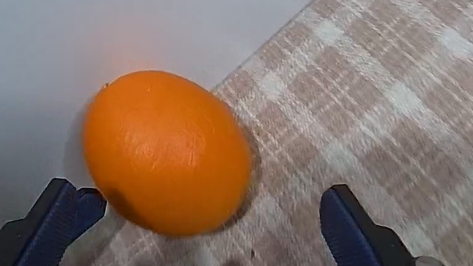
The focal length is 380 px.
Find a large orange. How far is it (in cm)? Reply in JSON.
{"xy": [166, 153], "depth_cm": 13.7}
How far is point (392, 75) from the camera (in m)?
0.151
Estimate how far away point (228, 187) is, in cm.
14.6
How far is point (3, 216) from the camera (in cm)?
19.7
